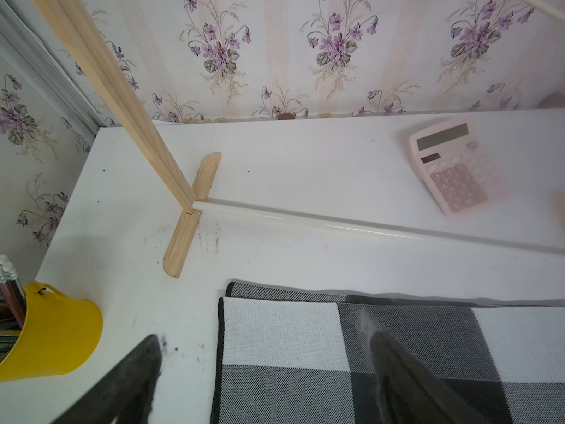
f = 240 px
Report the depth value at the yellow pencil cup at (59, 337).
That's 28.2 centimeters.
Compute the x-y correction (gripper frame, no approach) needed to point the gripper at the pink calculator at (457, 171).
The alignment correction needed for the pink calculator at (457, 171) in gripper coordinates is 31.3 centimeters right and 3.7 centimeters down.
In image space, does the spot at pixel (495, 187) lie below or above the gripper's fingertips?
In the picture, the spot at pixel (495, 187) is above the gripper's fingertips.
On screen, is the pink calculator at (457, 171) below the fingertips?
No.
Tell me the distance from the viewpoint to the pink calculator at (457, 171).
That's 39.2 centimeters.
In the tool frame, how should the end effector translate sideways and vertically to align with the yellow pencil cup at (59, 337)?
The gripper should go 24.8 centimeters left and 16.7 centimeters down.
